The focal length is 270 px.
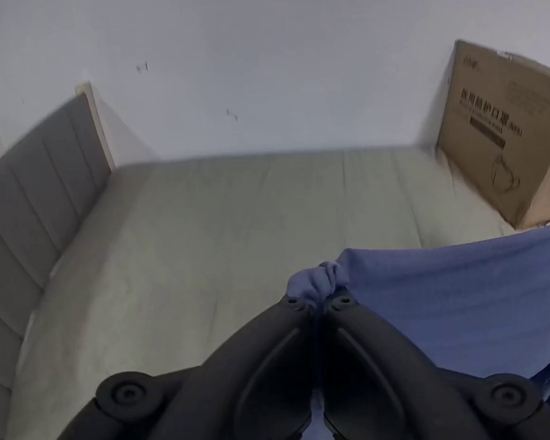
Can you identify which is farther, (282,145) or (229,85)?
(282,145)

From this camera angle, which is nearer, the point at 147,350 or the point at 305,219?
the point at 147,350

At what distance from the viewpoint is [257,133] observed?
1.05 meters

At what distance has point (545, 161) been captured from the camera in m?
0.49

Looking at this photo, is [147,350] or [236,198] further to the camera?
[236,198]

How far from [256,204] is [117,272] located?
464 millimetres

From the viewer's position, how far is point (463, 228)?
0.69 metres

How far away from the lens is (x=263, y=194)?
0.89m

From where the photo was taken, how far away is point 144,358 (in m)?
0.51

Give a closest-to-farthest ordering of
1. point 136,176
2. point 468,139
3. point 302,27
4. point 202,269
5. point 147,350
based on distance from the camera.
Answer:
point 147,350, point 202,269, point 302,27, point 468,139, point 136,176

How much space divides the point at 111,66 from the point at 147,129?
0.30 metres

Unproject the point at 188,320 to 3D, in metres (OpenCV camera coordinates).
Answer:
(-0.198, 0.229, 0.580)

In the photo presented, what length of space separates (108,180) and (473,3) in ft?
5.53

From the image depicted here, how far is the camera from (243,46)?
0.81m

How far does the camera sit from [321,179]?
0.93 m

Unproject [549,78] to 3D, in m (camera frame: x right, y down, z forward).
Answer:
(0.741, -0.349, 0.393)

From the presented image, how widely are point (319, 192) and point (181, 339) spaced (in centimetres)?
59.7

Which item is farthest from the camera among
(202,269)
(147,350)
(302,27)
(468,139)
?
(468,139)

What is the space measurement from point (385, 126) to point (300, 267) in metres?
0.75

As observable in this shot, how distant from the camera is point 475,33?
713mm

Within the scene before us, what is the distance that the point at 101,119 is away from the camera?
961mm

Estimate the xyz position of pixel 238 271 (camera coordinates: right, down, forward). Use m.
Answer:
(-0.093, 0.129, 0.671)

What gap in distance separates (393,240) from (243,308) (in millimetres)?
427
